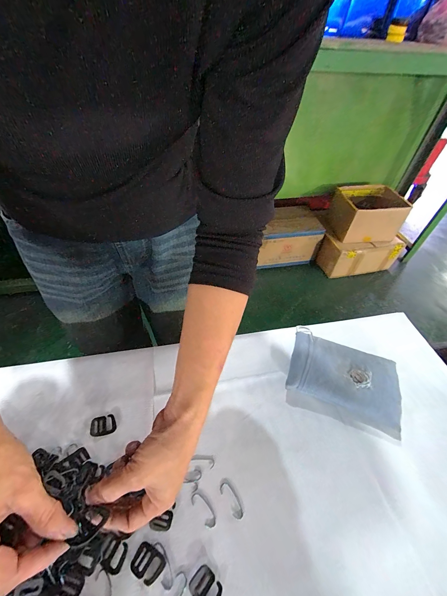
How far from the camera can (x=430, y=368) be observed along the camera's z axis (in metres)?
0.434

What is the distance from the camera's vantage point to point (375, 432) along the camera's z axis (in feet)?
1.172

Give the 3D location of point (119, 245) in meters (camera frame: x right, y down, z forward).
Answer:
(-0.159, -0.080, 0.385)

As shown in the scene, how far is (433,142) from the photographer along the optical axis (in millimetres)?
1114

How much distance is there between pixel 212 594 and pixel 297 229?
1520mm

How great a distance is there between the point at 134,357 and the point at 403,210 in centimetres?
149.5

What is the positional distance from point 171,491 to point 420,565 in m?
0.288

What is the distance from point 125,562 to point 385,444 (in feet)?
1.142

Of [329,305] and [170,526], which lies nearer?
[170,526]

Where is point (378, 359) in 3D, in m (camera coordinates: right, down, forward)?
(0.250, 0.099, 0.407)

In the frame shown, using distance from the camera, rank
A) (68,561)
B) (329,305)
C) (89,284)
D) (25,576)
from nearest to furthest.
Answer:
(25,576) < (68,561) < (89,284) < (329,305)

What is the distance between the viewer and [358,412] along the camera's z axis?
1.200 ft

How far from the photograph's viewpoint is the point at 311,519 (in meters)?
0.295

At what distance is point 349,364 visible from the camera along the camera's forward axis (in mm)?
399

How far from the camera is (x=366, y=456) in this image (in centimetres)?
34.0

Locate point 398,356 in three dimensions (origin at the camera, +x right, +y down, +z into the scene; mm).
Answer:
(312, 105, 451)

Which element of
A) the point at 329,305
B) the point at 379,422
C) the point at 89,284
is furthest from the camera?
the point at 329,305

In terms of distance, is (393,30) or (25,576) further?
(393,30)

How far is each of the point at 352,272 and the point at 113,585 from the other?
5.309ft

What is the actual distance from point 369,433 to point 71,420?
1.392 ft

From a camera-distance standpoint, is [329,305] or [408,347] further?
[329,305]

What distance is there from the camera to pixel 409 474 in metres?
0.329

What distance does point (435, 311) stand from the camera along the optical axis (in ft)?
4.941
